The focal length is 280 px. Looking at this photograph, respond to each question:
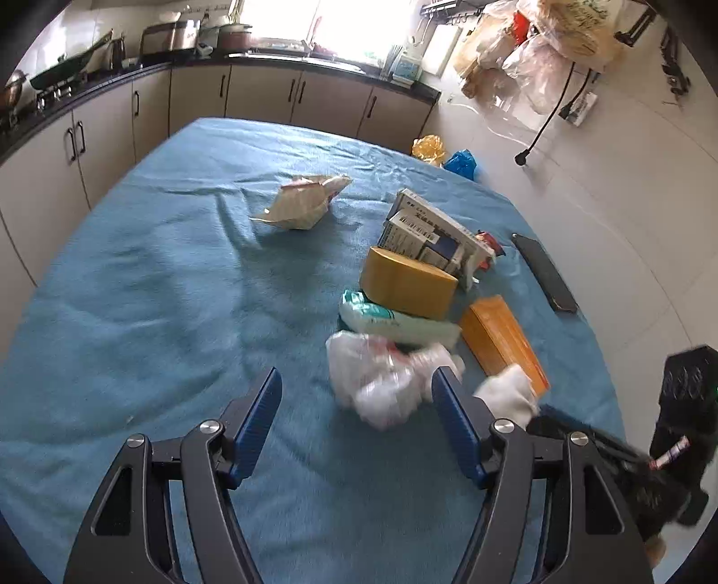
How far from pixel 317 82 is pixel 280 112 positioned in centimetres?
24.3

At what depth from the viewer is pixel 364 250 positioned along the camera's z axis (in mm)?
264

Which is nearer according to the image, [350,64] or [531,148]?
[531,148]

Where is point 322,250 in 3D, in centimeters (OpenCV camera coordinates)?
(-3.1, -4.3, 24.5)

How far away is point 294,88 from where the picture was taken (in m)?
1.04

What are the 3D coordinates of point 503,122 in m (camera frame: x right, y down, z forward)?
(0.495, -0.595, 0.694)

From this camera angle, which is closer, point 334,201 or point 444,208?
point 334,201

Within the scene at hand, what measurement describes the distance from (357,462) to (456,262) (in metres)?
0.18

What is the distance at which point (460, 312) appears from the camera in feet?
0.83

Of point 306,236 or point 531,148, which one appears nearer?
point 306,236

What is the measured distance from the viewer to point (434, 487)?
0.468 ft

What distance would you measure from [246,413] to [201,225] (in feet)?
0.67

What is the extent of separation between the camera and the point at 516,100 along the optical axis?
61.6 cm

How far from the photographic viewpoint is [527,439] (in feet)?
0.21

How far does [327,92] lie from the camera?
1.09 m

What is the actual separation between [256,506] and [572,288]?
2.233 feet

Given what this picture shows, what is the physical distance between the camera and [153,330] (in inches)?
5.81

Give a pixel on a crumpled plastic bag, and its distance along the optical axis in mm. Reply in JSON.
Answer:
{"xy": [377, 382], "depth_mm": 139}
